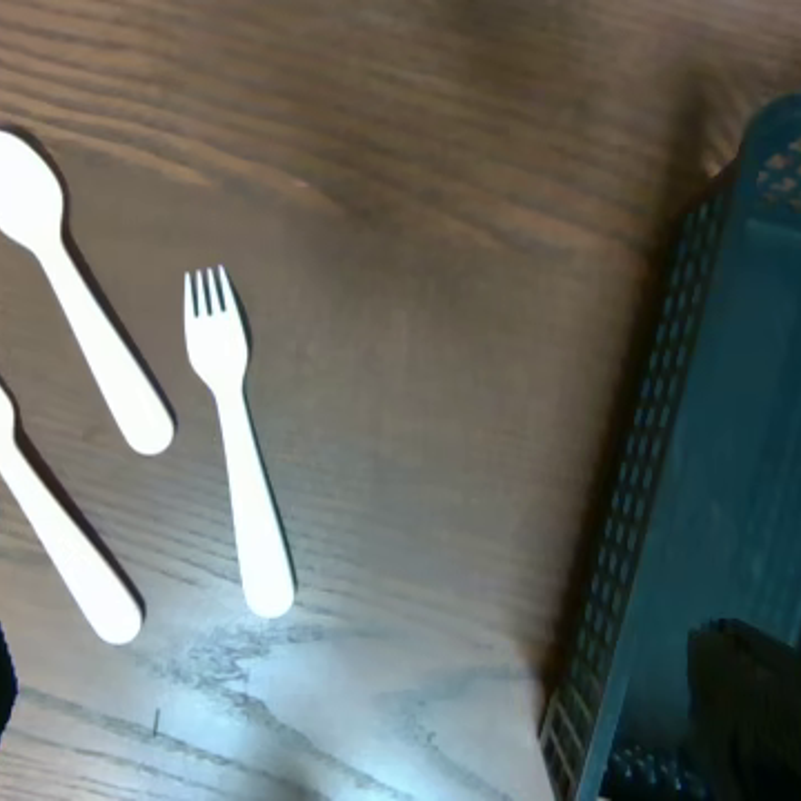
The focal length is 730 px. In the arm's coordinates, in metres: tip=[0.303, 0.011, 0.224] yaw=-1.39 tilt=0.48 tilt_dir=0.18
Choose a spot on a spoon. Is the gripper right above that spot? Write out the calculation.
Spoon: at (72, 312)
Spot straight below the gripper: (333, 488)
Error right in the picture ≈ -0.120 m
Error up in the picture ≈ 0.079 m
Picture right, in the arm's axes = (cos(yaw), sin(yaw)) = (cos(-1.39), sin(-1.39)) = (0.180, -0.984)
Picture up, in the arm's axes = (-sin(yaw), cos(yaw)) = (0.984, 0.180)
Move = error right × picture right + error up × picture up = -0.120 × (0.180, -0.984) + 0.079 × (0.984, 0.180) = (0.056, 0.132) m
Goal = tip + move = (0.303, 0.011) + (0.056, 0.132) = (0.359, 0.143) m
Distance to move = √(0.056² + 0.132²) = 0.143 m
Lined up (within 0.02 m)? 0.143 ≥ 0.02, so no
